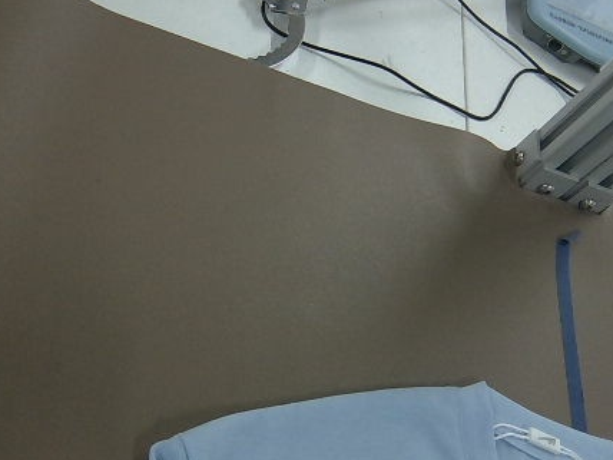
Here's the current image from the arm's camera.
What is the Euclidean distance between the spot at (22, 172) and the spot at (368, 219)?
a) 4.1 in
b) 1.3 in
c) 2.3 in
d) 7.2 in
=> d) 7.2 in
Looking at this photo, what's the depth of the spot at (252, 417)?
a) 7.1 in
b) 11.5 in
c) 4.4 in
d) 18.7 in
=> b) 11.5 in
What distance is the spot at (259, 364) from the camera at?
a) 12.1 in
b) 18.8 in
=> a) 12.1 in
please estimate depth for the spot at (271, 221)
a) 29.4 in
b) 3.1 in
c) 13.8 in
d) 6.5 in
=> c) 13.8 in
Check whether the distance from the camera to the spot at (17, 313) is below 4.6 in.
a) No
b) Yes
=> a) No
Is the spot at (368, 219) located more distant from the camera compared to the spot at (22, 172)?
a) No
b) Yes
=> b) Yes
